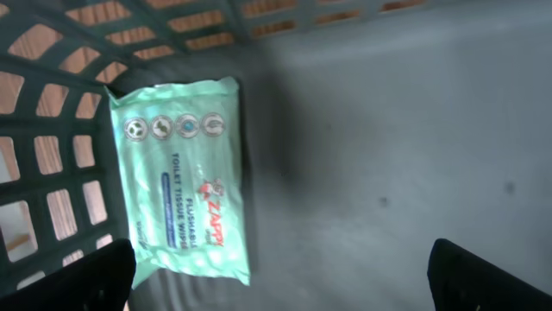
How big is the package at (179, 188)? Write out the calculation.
Physical span ≈ 12.3 cm
Opposite edges: (173, 83), (184, 272)
Span in pixels = √((184 − 173)² + (272 − 83)²) = 189 px
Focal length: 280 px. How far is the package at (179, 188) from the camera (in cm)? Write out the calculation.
Depth = focal length × physical span / span in pixels = 280 × 12.3 / 189 = 18.2 cm
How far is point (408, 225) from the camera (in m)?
0.187
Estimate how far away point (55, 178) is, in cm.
14.6
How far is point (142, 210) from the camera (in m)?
0.171
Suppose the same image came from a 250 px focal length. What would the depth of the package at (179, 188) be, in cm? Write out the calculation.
Depth = focal length × physical span / span in pixels = 250 × 12.3 / 189 = 16.3 cm
